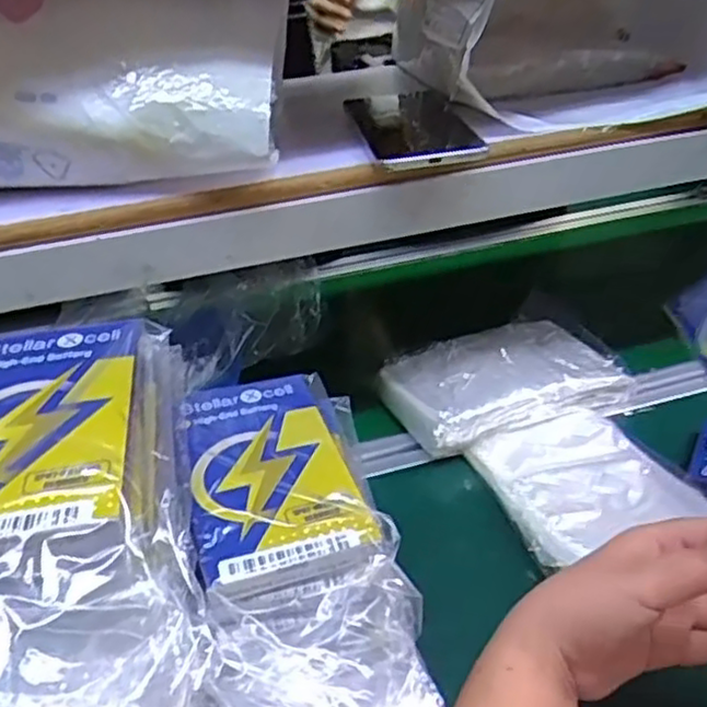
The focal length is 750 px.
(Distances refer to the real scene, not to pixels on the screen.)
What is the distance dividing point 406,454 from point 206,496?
28.2cm

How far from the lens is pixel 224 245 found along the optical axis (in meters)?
0.493

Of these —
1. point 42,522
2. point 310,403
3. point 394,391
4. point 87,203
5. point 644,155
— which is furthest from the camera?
point 394,391

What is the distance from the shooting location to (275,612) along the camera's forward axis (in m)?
0.319

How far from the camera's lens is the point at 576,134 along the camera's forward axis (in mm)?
524

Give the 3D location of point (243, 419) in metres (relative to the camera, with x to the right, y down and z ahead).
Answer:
(-0.058, 0.035, 0.392)

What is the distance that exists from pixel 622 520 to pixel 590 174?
25.2 centimetres

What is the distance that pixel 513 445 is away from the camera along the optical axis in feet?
1.897

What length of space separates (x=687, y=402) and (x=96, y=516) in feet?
1.749

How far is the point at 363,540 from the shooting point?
1.048 ft

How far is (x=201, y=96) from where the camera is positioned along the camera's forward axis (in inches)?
17.33

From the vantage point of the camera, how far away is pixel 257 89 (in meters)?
0.446

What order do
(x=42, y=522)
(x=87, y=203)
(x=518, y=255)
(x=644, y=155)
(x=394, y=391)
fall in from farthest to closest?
(x=518, y=255) > (x=394, y=391) > (x=644, y=155) > (x=87, y=203) > (x=42, y=522)

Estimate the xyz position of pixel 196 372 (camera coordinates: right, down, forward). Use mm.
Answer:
(-120, 15, 573)

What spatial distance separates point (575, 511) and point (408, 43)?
46.8 cm

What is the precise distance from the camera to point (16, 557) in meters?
0.259

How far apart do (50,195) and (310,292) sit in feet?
0.675

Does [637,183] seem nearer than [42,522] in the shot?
No

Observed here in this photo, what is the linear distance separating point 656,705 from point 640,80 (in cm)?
45.8

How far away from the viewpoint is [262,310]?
23.80 inches

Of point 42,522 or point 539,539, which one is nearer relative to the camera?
point 42,522

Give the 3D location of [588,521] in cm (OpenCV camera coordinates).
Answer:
(16.0, 11.4, 50.9)

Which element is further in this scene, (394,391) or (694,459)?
(394,391)
